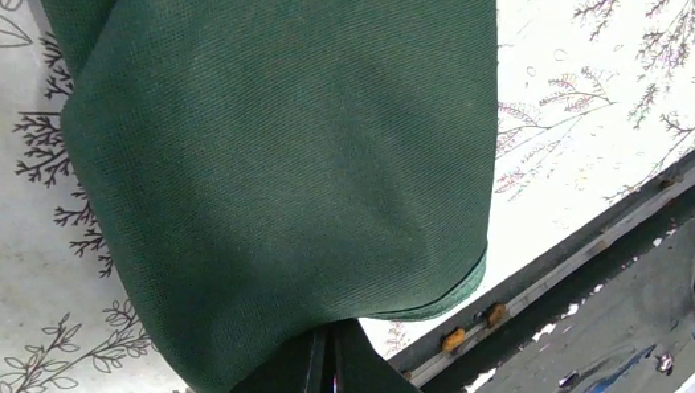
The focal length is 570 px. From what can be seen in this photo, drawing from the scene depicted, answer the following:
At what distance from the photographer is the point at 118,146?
0.344 feet

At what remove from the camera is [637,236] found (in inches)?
9.86

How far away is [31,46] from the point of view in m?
0.097

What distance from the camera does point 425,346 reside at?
0.663 feet

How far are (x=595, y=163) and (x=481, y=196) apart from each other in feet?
0.239

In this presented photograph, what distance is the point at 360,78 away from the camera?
12.6 cm

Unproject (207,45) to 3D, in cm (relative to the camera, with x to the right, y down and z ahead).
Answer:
(-2.6, -2.8, 10.7)

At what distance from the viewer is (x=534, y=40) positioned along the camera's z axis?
16.7 cm

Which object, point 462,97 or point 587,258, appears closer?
point 462,97

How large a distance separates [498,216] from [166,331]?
4.35 inches

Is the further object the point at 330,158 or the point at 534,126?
the point at 534,126

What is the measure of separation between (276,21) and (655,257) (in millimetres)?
213

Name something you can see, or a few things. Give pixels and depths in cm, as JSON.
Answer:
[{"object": "napkin", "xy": [291, 125], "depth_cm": 12.1}, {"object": "black metal base rail", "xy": [622, 257], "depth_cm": 24.2}]

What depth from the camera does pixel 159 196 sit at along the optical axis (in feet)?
0.361

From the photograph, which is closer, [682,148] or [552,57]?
[552,57]

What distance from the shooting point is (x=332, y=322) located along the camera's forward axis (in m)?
0.122

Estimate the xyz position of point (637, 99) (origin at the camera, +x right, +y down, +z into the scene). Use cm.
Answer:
(10.4, -3.4, 20.7)
